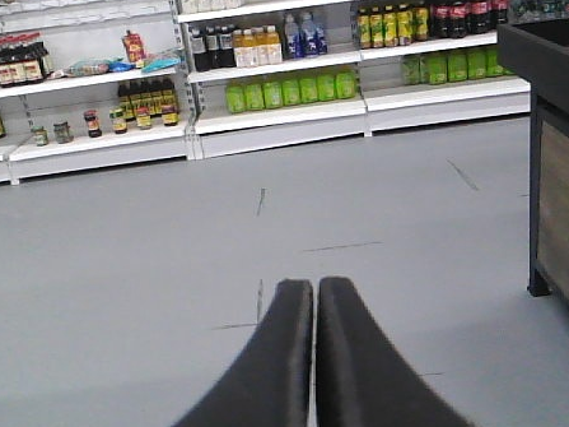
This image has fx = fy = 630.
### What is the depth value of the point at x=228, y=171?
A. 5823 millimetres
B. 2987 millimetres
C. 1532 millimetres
B

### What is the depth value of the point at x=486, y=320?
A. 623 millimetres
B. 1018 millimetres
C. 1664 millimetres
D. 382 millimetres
C

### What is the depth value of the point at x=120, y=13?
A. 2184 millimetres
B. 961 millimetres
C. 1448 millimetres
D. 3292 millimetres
D

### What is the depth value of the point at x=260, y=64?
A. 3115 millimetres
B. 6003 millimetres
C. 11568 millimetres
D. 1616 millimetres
A

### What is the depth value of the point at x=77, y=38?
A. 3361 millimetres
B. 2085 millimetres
A

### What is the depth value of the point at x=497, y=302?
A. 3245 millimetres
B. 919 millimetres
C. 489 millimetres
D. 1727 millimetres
D

